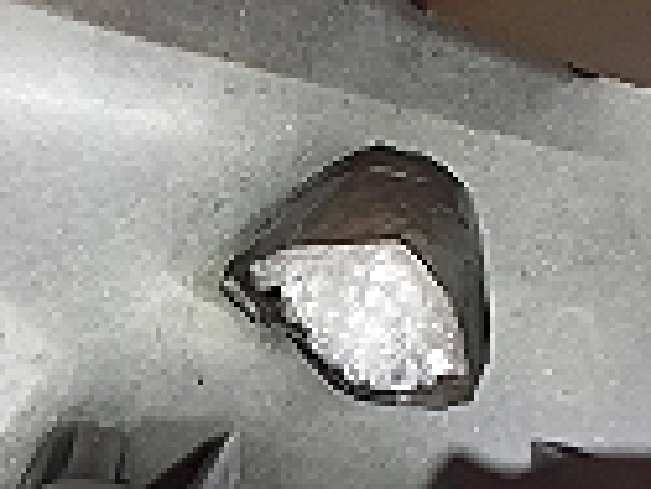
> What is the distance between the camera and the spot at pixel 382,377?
513 millimetres
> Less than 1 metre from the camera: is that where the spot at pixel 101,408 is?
yes
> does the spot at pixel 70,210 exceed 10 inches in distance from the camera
yes
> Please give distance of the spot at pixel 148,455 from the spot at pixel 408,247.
439 millimetres
